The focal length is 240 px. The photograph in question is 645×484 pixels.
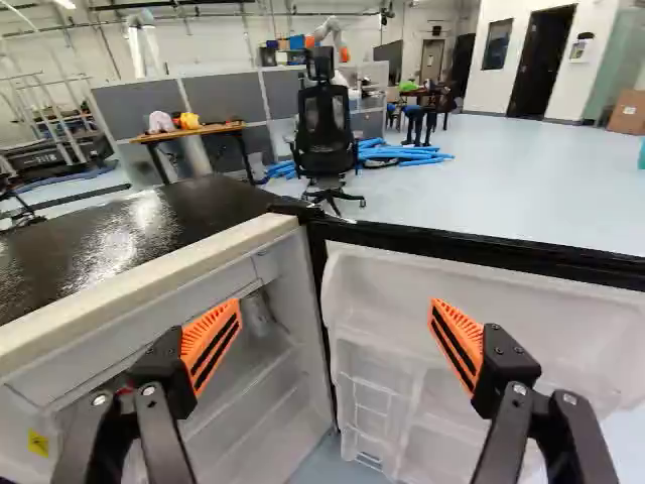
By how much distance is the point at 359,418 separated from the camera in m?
0.531

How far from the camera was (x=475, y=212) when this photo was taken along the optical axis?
2008 millimetres

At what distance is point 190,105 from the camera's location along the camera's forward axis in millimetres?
2318

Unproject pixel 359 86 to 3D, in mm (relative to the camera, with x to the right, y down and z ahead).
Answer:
(267, -1656, 2371)

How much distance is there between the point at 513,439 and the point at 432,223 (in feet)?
6.485

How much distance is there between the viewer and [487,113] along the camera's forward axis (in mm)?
5937

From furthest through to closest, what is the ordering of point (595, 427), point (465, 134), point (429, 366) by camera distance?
point (465, 134)
point (429, 366)
point (595, 427)

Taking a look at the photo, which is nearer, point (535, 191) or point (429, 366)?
point (429, 366)

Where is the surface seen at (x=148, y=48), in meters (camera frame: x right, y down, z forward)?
(-1.745, -1.938, 2.201)

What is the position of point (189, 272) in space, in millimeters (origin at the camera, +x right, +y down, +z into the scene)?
(-167, 23, 281)

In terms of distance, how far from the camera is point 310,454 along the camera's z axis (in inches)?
29.40

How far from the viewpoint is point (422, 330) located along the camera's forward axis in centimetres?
36.6

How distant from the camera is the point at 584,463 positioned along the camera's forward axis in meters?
0.075

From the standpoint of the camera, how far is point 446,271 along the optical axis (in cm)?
30.9

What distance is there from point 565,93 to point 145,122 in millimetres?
6905

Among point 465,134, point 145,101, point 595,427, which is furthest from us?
point 465,134

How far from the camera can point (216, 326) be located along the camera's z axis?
0.488 feet

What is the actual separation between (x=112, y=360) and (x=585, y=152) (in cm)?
494.7

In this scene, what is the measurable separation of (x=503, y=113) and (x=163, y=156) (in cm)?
698.5

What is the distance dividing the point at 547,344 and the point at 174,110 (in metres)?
3.051

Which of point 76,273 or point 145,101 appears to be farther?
point 145,101

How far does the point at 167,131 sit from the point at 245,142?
0.825 meters
